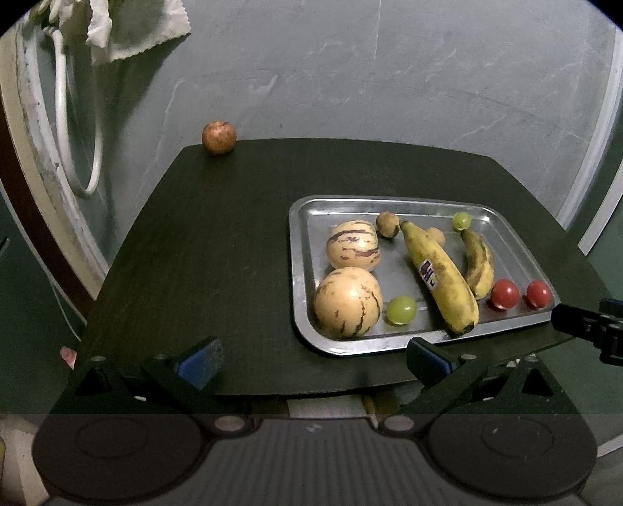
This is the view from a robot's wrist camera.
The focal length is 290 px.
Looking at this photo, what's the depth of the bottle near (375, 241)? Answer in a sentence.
I'd need a view that shows the bottle, and this one doesn't.

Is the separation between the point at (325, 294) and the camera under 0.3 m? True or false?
True

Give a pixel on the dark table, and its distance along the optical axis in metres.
(218, 249), 0.298 m

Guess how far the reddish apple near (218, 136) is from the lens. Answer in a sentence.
The range from the camera to the reddish apple near (218, 136) is 0.429 m.

